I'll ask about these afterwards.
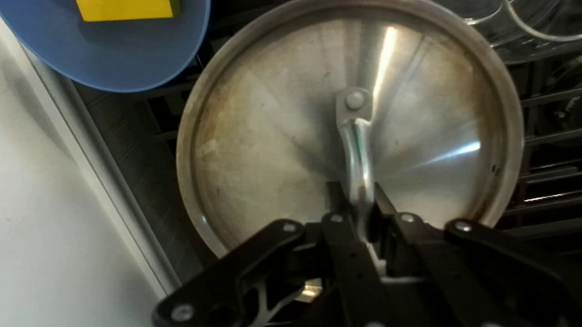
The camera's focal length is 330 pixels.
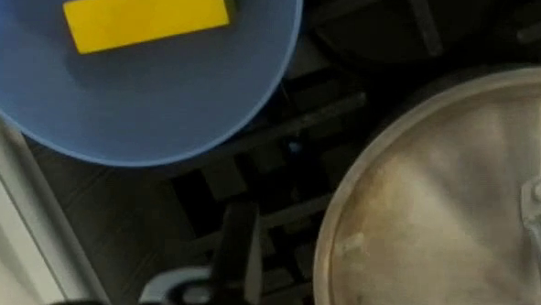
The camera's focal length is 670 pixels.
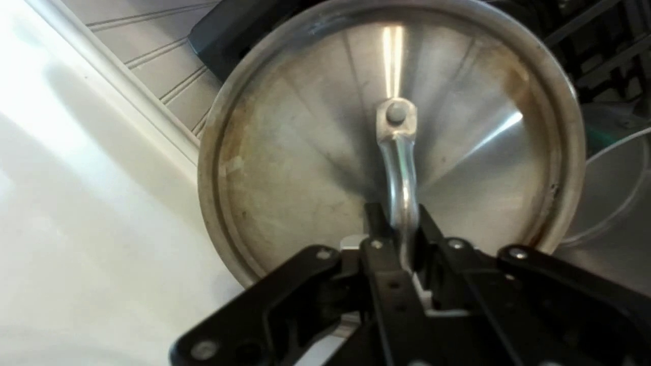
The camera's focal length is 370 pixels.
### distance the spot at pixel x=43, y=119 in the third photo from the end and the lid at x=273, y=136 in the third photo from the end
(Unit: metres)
0.344

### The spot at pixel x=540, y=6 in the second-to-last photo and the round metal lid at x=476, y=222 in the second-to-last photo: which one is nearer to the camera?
round metal lid at x=476, y=222 in the second-to-last photo

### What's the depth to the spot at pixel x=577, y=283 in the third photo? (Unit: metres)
0.105

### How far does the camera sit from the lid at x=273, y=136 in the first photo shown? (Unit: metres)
0.176

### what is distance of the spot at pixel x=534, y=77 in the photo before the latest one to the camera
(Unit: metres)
0.265

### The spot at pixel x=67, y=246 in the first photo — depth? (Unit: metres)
0.391

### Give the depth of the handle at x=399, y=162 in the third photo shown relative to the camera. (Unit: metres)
0.152

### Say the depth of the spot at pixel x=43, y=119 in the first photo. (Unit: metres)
0.381

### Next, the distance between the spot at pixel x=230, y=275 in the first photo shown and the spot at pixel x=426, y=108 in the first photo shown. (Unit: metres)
0.126

